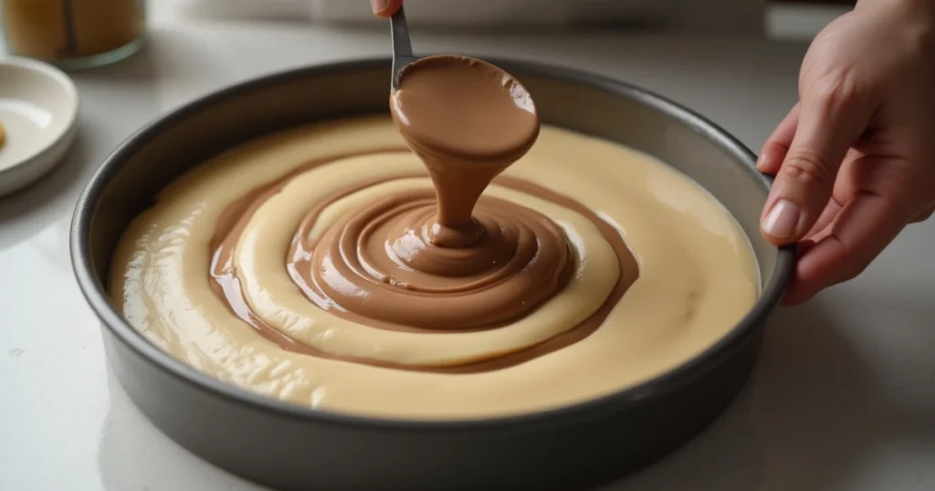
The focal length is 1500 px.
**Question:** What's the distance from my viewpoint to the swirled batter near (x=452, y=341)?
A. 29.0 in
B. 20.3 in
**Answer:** B.

